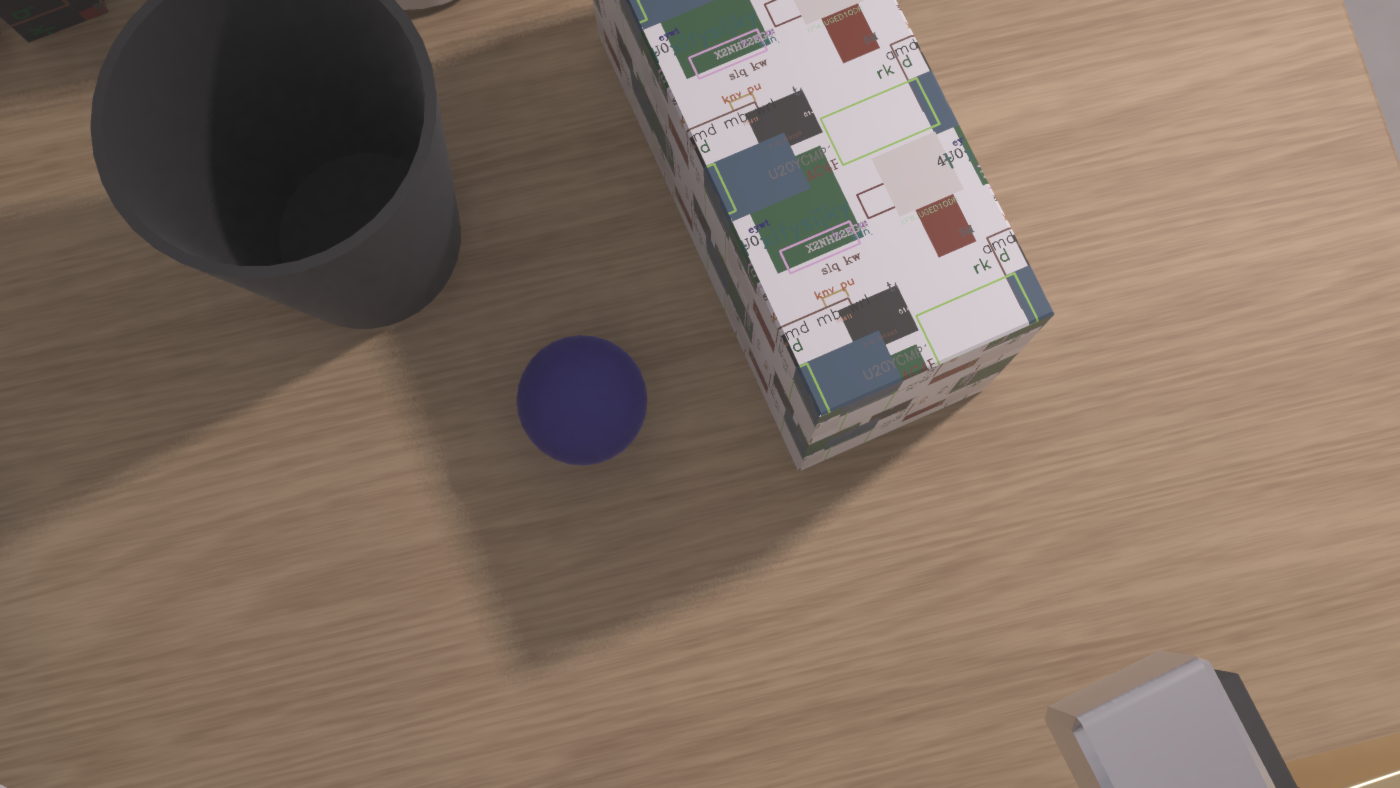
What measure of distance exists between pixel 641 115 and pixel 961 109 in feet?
0.351

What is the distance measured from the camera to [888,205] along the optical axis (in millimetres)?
361

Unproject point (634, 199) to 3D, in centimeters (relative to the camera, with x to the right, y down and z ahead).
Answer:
(-2.2, -6.4, 46.6)

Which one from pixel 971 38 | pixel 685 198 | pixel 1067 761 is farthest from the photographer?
pixel 971 38

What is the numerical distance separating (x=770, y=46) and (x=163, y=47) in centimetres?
16.1

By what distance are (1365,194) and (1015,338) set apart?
17.3 cm

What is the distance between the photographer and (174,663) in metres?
0.440

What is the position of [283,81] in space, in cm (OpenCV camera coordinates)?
(-12.3, -9.2, 41.9)

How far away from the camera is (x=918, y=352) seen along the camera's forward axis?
35.4 centimetres

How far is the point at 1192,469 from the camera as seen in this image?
1.465 ft

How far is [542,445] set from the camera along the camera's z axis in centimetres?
42.4

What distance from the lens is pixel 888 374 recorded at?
1.158ft

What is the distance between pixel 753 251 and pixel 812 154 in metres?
0.030

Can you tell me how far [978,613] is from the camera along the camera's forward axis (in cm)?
43.9

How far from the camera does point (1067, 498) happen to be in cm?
44.6

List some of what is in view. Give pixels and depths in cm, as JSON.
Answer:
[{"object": "cup", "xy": [283, 151], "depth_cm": 44.7}]

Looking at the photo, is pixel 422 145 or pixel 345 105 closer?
pixel 422 145

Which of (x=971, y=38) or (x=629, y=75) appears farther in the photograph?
(x=971, y=38)
